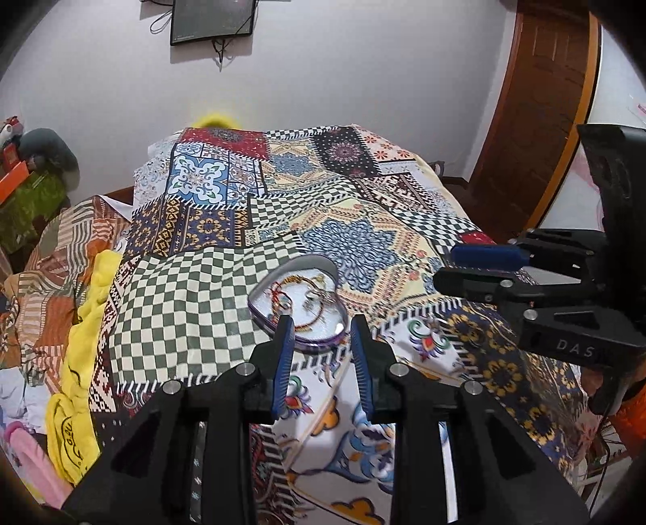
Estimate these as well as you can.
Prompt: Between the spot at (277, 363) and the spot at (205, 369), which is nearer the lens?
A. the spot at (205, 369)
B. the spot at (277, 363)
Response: B. the spot at (277, 363)

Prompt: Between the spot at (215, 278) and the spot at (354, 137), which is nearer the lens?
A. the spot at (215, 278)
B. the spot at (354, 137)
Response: A. the spot at (215, 278)

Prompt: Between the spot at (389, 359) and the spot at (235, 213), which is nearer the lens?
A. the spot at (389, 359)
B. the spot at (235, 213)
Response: A. the spot at (389, 359)

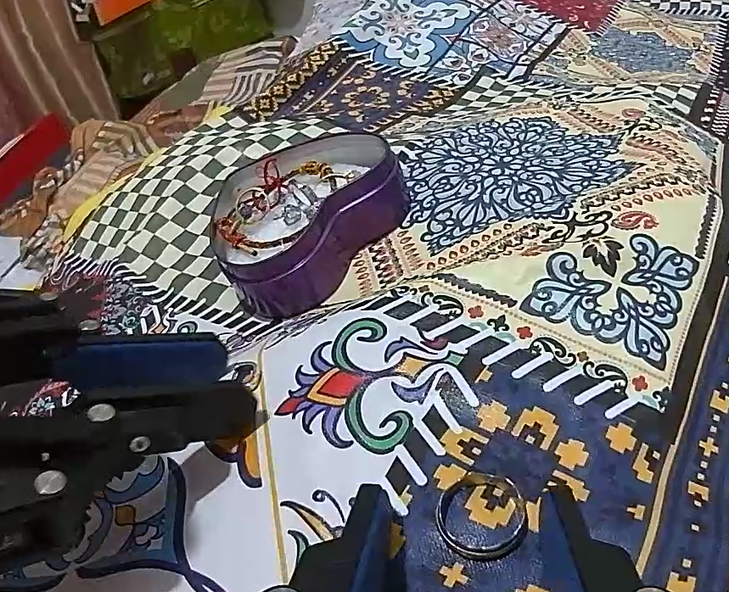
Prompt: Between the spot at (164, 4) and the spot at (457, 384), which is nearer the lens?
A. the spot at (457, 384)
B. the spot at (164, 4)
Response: A. the spot at (457, 384)

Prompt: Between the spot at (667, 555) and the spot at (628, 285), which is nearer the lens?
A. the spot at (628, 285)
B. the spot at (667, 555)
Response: B. the spot at (667, 555)

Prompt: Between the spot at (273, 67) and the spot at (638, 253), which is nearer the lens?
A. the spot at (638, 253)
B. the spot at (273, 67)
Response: A. the spot at (638, 253)

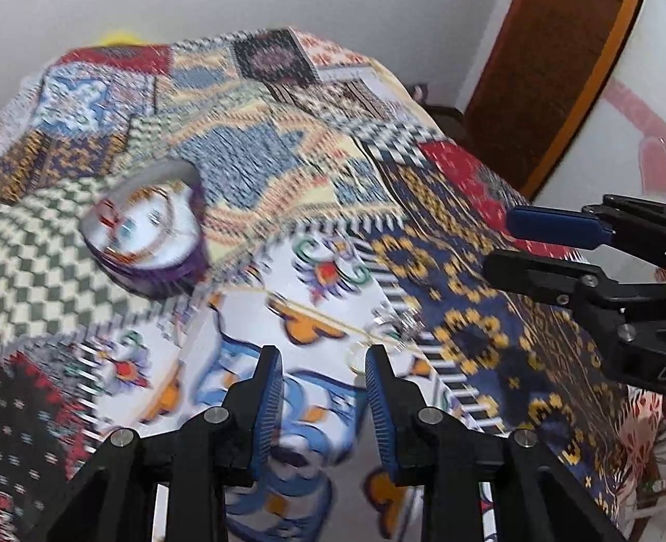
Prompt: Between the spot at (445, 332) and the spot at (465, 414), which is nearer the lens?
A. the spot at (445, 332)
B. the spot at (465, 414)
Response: B. the spot at (465, 414)

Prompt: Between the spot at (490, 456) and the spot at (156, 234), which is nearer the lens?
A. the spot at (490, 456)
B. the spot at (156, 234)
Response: A. the spot at (490, 456)

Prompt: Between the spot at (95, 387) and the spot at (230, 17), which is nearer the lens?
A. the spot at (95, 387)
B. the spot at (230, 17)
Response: A. the spot at (95, 387)

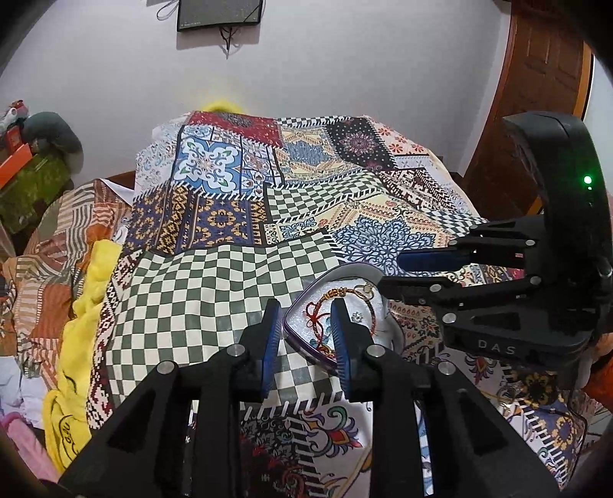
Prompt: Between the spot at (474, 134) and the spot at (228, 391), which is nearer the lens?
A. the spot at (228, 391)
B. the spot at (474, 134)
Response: A. the spot at (228, 391)

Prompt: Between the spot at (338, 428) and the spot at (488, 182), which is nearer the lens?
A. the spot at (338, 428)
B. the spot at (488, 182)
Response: A. the spot at (338, 428)

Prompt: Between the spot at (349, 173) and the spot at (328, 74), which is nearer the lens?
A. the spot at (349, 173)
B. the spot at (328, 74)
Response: A. the spot at (349, 173)

